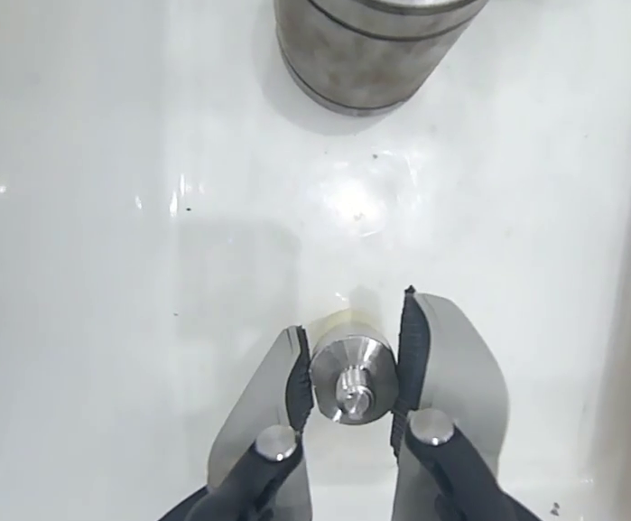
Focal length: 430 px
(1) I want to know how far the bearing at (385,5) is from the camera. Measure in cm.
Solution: About 8.3 cm.
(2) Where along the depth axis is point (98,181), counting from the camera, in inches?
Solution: About 5.9 in.
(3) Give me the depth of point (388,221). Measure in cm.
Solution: About 15.3 cm.
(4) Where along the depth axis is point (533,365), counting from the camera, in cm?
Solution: About 15.6 cm.
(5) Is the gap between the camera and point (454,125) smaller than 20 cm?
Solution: Yep.
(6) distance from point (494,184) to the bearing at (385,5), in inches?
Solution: About 3.4 in.
